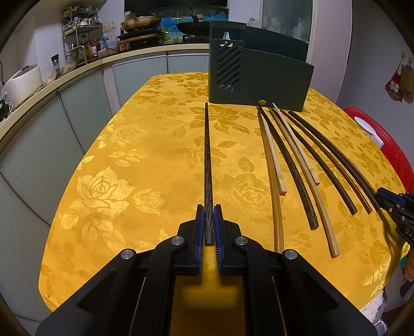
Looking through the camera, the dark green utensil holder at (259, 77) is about 9.6 inches away.
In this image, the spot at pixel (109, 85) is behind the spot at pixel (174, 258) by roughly 29.4 inches.
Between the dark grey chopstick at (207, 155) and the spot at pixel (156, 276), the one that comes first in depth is the spot at pixel (156, 276).
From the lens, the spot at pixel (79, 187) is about 5.6 inches away.
